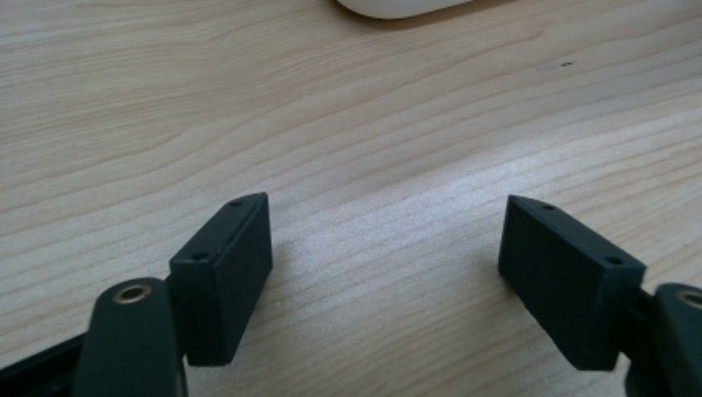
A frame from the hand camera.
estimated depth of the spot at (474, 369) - 3.8 in
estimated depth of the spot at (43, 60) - 5.9 in
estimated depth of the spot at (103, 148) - 5.1 in
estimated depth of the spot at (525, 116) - 5.4 in
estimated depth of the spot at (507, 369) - 3.8 in
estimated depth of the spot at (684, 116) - 5.3 in
